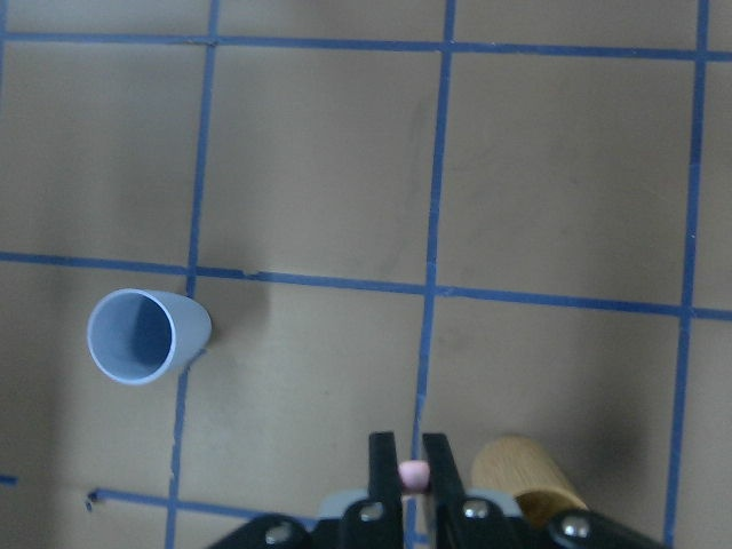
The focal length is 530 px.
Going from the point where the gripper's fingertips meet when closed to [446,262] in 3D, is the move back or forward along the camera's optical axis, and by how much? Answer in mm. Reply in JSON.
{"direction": "forward", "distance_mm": 356}

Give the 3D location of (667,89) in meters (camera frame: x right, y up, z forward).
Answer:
(0.279, 0.172, 0.494)

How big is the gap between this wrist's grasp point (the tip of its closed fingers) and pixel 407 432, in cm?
37.1

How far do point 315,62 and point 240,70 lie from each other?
0.077 metres

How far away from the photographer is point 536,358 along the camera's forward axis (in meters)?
0.505

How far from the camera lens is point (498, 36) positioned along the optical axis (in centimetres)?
51.3

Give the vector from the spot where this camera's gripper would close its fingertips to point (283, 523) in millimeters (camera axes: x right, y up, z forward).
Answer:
(-29, 8, -54)

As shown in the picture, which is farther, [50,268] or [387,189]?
[50,268]

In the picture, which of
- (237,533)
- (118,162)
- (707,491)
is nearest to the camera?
(237,533)

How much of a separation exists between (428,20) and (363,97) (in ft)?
0.322

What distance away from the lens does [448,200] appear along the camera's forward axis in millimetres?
517

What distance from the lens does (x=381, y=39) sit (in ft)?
1.728

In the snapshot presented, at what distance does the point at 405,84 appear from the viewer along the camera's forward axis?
1.716 ft

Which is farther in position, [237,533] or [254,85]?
[254,85]

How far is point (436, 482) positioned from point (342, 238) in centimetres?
41.1

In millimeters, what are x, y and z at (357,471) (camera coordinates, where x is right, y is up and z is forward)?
(-11, -194, 523)

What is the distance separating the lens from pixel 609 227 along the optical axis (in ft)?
1.636

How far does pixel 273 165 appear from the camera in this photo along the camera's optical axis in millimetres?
538

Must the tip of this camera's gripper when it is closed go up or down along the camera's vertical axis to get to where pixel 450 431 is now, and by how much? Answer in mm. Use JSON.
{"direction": "down", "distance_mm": 94}

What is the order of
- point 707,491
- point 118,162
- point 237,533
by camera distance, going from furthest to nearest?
point 118,162
point 707,491
point 237,533

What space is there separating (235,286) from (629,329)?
0.384 meters

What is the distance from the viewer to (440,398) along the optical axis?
51.5cm

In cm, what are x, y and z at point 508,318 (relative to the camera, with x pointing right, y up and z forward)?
(13.4, -4.2, 50.8)

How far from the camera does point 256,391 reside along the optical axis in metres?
0.537

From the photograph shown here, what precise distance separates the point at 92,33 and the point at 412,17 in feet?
1.115

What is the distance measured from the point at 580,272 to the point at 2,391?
2.011ft
